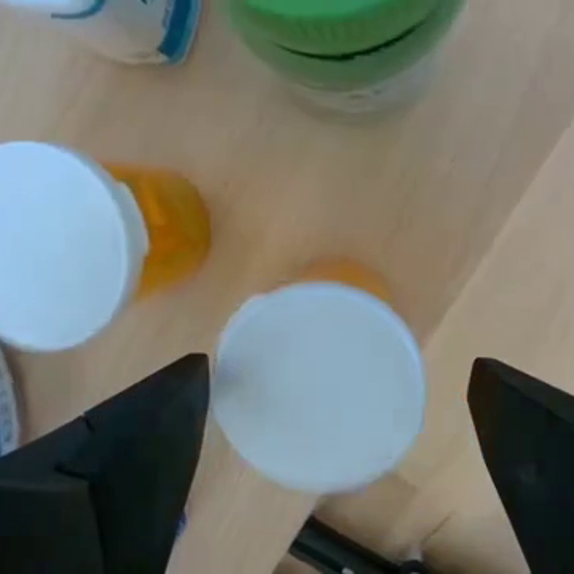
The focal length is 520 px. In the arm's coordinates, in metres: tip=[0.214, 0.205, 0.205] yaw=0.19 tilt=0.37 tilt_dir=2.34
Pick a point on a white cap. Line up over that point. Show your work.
White cap: pixel (319, 383)
Going straight down, the gripper lands at: (342, 380)
Gap right in the picture: about -0.004 m
Gap up in the picture: about 0.000 m
Picture right, in the arm's axes = (cos(yaw), sin(yaw)) = (cos(0.19), sin(0.19)) = (0.982, 0.189)
Picture up, in the arm's axes = (-sin(yaw), cos(yaw)) = (-0.189, 0.982)
Move = gap right * picture right + gap up * picture up = -0.004 * (0.982, 0.189) + 0.000 * (-0.189, 0.982) = (-0.004, -0.001) m
Target = tip + move = (0.214, 0.205) + (-0.004, -0.001) = (0.210, 0.204) m
Distance to move = sqrt((-0.004)^2 + (-0.001)^2) = 0.004 m
Lined up before the move (within 0.02 m)? 0.004 < 0.02, so yes
